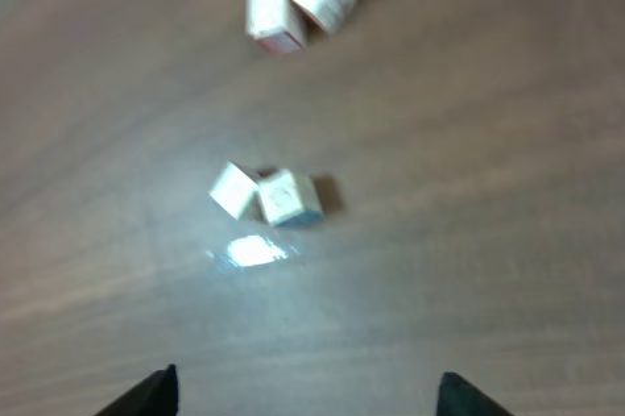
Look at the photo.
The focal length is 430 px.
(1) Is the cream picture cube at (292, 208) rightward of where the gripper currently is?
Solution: No.
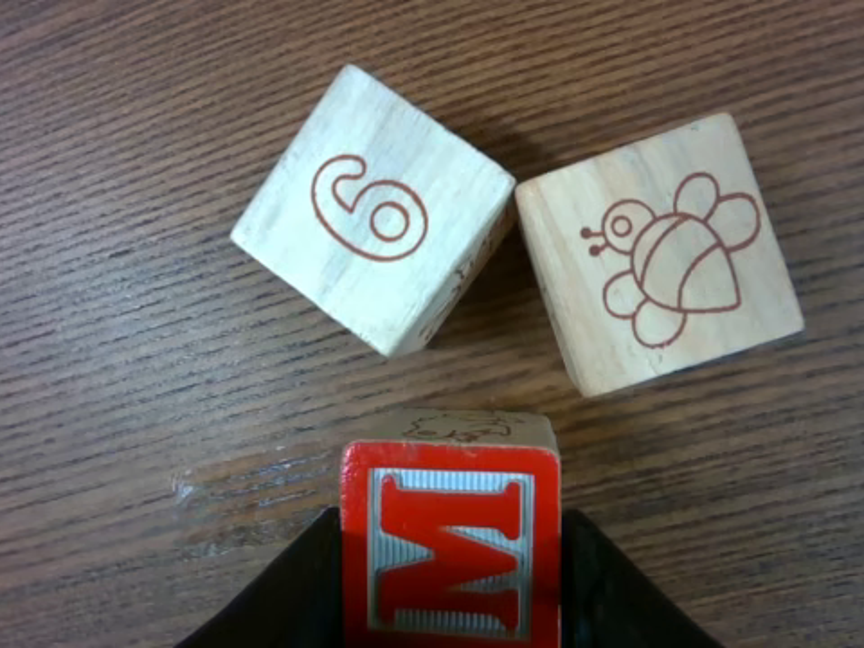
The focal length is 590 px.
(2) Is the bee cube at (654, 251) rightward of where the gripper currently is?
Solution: Yes.
